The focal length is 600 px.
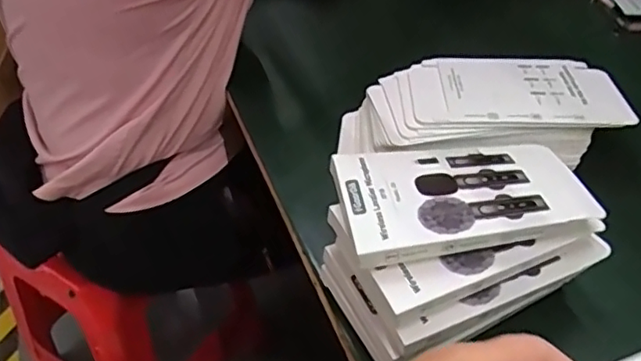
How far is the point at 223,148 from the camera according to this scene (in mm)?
761

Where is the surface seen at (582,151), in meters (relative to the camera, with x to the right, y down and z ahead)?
(0.237, -0.026, 0.546)

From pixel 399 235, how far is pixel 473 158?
0.347ft

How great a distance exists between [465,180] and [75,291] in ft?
2.125

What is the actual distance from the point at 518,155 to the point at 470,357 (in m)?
0.219

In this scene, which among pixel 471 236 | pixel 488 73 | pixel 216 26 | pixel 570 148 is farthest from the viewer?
pixel 216 26

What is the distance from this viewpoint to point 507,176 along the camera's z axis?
0.430m

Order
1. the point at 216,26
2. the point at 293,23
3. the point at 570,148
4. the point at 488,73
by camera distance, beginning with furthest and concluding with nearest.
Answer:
the point at 293,23, the point at 216,26, the point at 488,73, the point at 570,148

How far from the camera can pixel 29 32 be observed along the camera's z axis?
25.43 inches

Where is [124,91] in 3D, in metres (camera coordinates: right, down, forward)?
(-0.212, -0.096, 0.653)

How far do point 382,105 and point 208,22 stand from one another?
0.220 meters

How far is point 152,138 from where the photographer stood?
0.688m

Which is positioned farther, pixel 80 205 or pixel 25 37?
pixel 80 205

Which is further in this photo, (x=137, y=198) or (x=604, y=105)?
(x=137, y=198)

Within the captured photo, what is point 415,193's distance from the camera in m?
0.416

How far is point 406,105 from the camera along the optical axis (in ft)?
1.870

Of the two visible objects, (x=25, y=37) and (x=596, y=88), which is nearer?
(x=596, y=88)

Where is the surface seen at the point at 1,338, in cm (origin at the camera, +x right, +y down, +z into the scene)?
(-71.2, 35.3, 134.4)

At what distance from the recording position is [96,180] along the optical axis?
27.47 inches

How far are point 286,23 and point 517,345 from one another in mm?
719

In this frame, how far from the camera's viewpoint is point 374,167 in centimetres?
44.0

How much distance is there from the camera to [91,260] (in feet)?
2.651

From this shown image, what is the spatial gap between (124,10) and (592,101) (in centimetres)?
45.7
